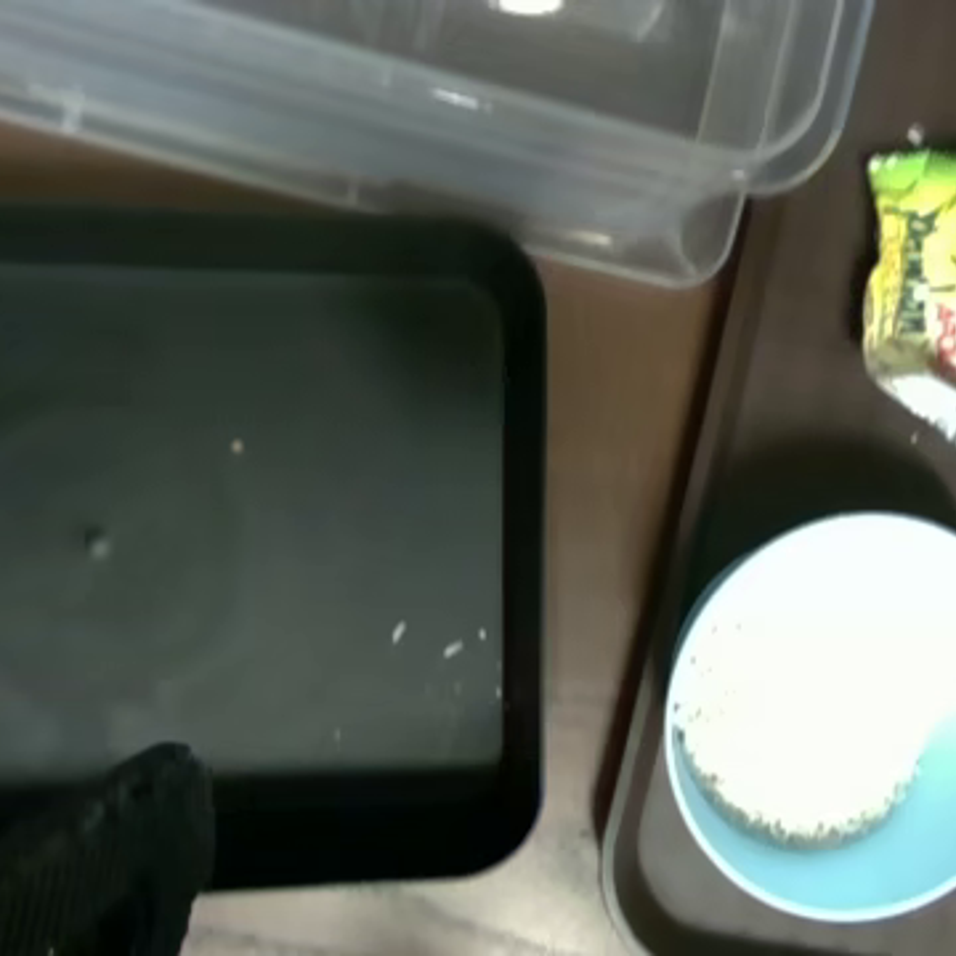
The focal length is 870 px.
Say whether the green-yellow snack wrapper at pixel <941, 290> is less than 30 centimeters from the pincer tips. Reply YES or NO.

YES.

